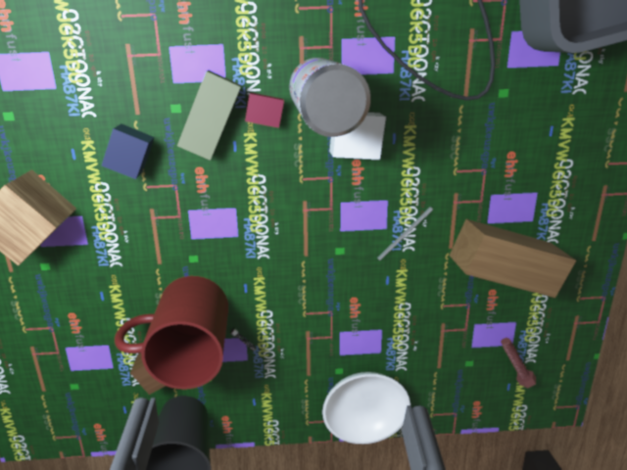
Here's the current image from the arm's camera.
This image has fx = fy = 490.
- the block seen at <361, 139> or the mug seen at <182, 344> closer to end-of-arm tool: The block.
- lateral move to align with the block seen at <127, 151>: 6.1 in to the left.
- point <174, 212> left-right offset from the jaws: 4.8 in to the left.
- the driver bit seen at <405, 233> left or right of hand: Right.
